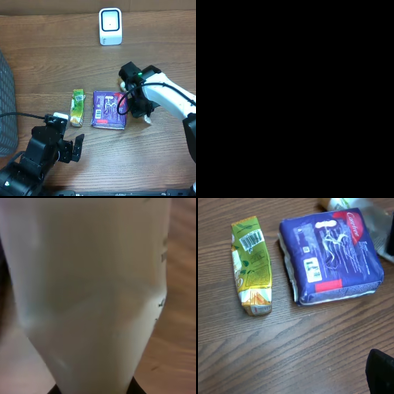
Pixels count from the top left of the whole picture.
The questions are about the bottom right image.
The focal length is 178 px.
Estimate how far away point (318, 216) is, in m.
0.26
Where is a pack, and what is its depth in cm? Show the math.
Location: (330, 252)
Endpoints: (285, 264), (374, 248)
Apparent size = sqrt((374 - 285)**2 + (264 - 248)**2) = 90 px
Actual size ~ 12.7 cm
Depth = focal length * actual size / apparent size = 178 * 12.7 / 90 = 25.1 cm
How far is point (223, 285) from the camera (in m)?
0.28
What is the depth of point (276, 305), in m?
0.28
